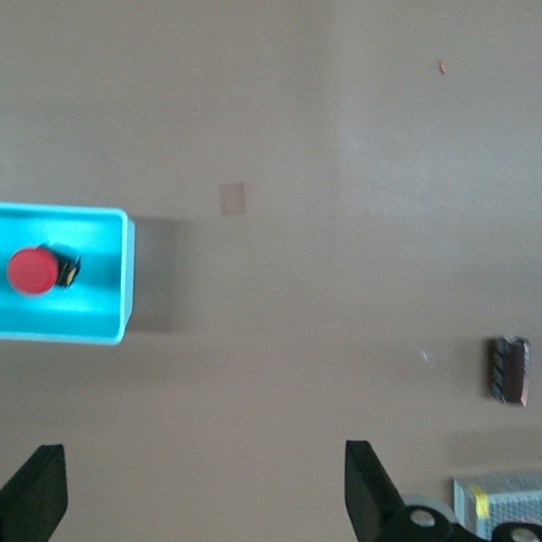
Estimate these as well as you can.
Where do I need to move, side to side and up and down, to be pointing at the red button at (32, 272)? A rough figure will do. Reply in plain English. Needs 150 mm to the left and 46 mm up to point at the red button at (32, 272).
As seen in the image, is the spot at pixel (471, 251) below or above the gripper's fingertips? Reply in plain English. The spot at pixel (471, 251) appears above the gripper's fingertips in the image.
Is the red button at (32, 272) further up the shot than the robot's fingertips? Yes.
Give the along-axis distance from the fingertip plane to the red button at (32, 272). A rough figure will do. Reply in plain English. Roughly 207 mm ahead of the tips.
